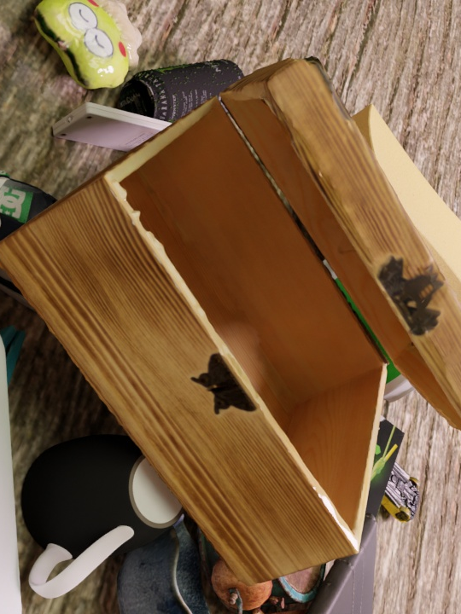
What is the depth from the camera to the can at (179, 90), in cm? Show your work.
Opposite edges: (117, 96), (243, 76)
Actual size across the view ≈ 11.8 cm
Size in the image = √((243 - 117)² + (96 - 76)²) = 128 px
Focal length ≈ 780 px
Depth = focal length · actual size / size in the image = 780 · 11.8 / 128 = 71.9 cm
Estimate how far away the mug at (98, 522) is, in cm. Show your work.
Opposite edges: (29, 585), (175, 496)
Actual size across the view ≈ 11.5 cm
Size in the image = √((175 - 29)² + (585 - 496)²) = 171 px
Depth = focal length · actual size / size in the image = 780 · 11.5 / 171 = 52.5 cm
